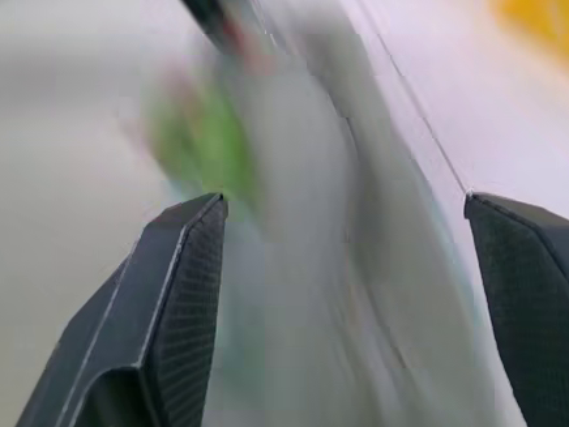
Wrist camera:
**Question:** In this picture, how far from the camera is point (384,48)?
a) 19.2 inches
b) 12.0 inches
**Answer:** a) 19.2 inches

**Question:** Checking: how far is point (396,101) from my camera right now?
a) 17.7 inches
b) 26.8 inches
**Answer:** a) 17.7 inches

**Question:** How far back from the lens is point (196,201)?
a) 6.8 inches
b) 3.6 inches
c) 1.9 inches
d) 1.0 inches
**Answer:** b) 3.6 inches

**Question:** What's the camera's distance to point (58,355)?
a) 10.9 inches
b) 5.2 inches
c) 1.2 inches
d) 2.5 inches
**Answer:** d) 2.5 inches

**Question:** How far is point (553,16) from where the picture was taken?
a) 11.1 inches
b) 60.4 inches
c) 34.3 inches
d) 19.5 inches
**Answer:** d) 19.5 inches

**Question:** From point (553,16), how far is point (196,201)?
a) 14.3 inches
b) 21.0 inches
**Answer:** b) 21.0 inches

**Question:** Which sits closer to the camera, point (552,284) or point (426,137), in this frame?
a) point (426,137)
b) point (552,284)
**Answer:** b) point (552,284)

